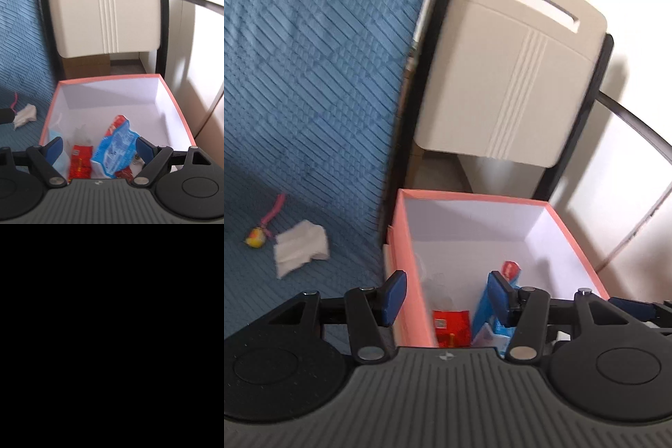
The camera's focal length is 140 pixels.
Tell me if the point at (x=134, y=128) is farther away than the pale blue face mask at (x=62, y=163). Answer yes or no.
yes
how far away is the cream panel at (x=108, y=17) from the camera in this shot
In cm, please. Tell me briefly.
Approximately 31.7 centimeters.
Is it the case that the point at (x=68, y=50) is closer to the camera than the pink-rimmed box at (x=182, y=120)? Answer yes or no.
no
